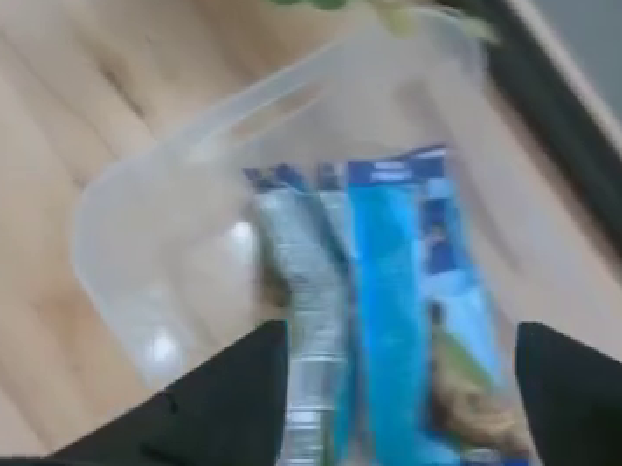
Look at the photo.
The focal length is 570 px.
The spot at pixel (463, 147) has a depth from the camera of 262 mm.
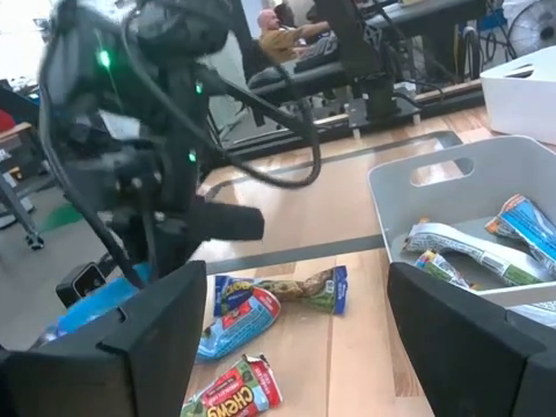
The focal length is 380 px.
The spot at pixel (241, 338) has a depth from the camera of 315 mm.
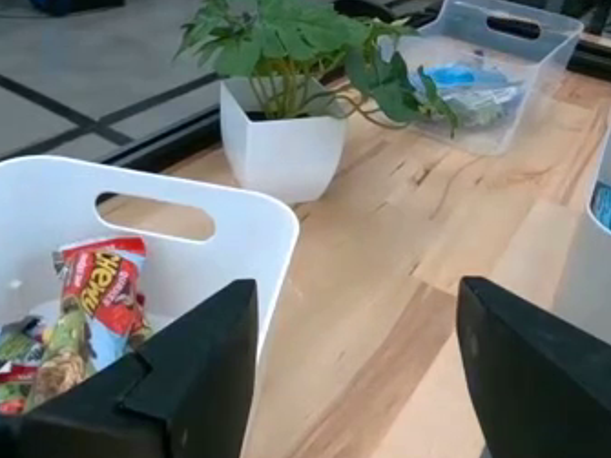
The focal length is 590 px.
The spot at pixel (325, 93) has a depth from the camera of 362 mm.
